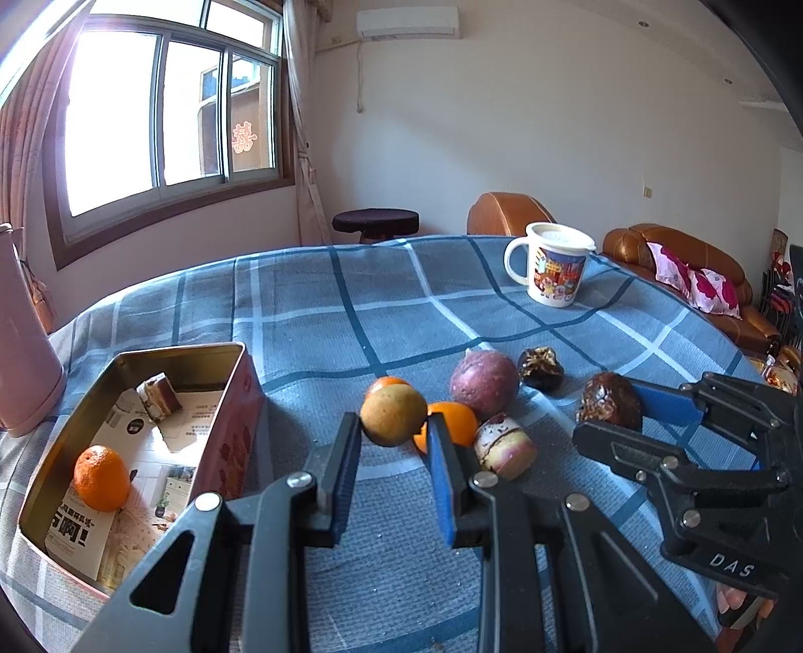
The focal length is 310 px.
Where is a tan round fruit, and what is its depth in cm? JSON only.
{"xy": [394, 411], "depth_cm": 11.1}
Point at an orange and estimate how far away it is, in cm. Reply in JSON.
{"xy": [461, 420], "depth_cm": 17.7}
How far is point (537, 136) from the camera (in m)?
1.814
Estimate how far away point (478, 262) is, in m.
0.420
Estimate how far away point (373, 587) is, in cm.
11.4
